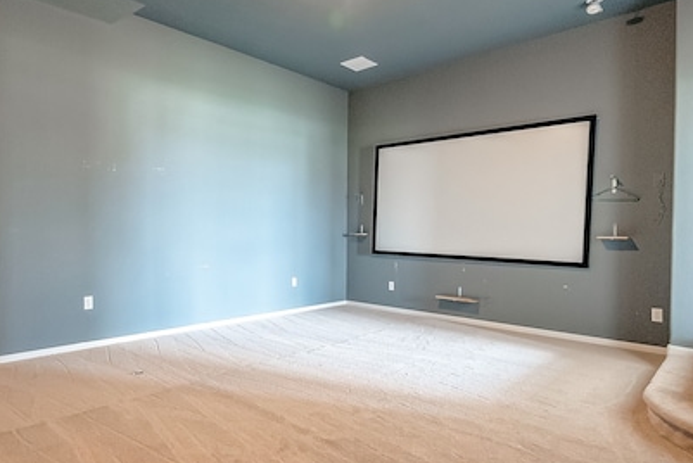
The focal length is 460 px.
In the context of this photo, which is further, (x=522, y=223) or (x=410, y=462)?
(x=522, y=223)

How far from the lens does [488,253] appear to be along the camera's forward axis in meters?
5.30

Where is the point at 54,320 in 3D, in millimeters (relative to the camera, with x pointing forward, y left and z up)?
(3660, 2515, -763)

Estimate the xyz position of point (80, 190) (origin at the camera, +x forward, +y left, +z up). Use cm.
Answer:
(383, 238, 36)

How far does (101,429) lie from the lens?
233cm

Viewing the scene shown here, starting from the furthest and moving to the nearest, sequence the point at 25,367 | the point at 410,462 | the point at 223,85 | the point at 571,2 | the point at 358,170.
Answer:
1. the point at 358,170
2. the point at 223,85
3. the point at 571,2
4. the point at 25,367
5. the point at 410,462

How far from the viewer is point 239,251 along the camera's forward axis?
5207 millimetres

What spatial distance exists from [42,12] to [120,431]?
344cm

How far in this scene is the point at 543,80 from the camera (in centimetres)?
497

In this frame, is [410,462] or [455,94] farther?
[455,94]

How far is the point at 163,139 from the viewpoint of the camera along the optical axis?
4.43m

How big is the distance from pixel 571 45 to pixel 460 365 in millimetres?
3356

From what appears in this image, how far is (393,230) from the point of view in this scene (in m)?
6.10

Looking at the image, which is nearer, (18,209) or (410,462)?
(410,462)

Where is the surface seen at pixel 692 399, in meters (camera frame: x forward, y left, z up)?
(2.77, -1.91, -0.94)

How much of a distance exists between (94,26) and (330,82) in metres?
3.11

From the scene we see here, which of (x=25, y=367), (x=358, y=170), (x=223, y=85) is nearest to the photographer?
(x=25, y=367)

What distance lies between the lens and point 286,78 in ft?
18.8

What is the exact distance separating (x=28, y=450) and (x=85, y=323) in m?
1.98

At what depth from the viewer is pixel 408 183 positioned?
5.94 m

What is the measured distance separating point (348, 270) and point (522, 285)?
2.42 meters

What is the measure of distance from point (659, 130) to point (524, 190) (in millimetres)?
1215

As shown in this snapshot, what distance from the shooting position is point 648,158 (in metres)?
4.41
